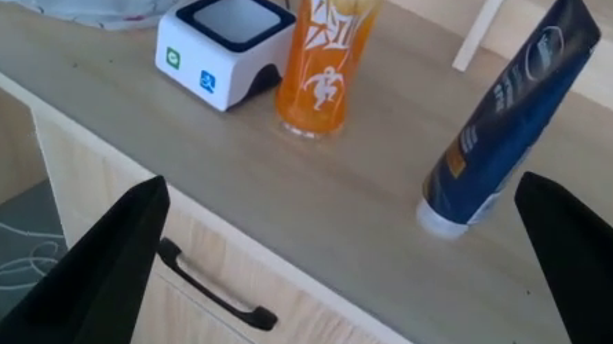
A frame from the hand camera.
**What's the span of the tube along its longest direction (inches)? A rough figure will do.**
approximately 8 in

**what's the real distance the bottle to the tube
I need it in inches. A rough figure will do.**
approximately 6 in

